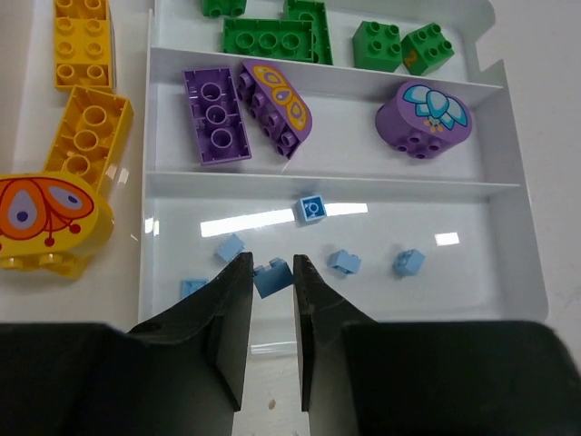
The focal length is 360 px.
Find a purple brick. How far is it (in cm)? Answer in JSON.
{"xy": [219, 124], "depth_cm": 22.2}
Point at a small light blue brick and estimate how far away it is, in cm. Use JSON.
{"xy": [346, 262], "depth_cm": 23.5}
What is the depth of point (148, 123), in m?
0.201
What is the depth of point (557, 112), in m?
0.331
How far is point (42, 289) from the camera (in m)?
0.203
